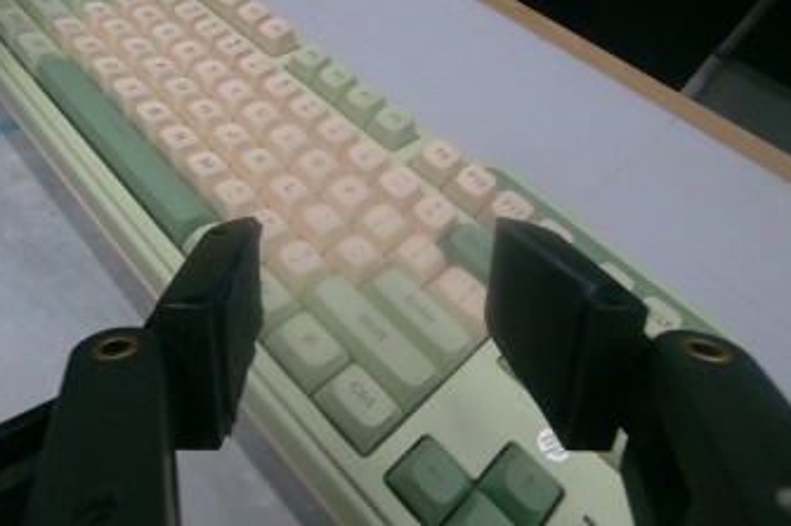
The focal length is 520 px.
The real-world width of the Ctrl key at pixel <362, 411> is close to 21 millimetres.
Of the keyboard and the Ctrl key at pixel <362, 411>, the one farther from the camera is the keyboard.
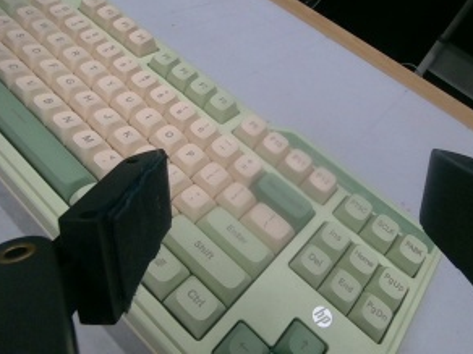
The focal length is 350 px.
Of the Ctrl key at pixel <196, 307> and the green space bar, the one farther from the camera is the green space bar.
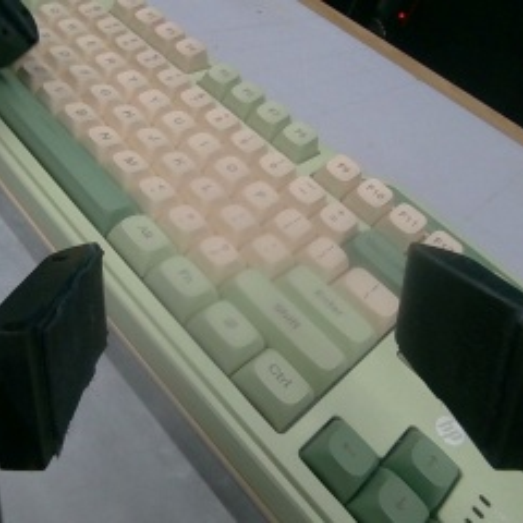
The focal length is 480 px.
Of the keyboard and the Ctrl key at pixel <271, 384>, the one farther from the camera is the keyboard.
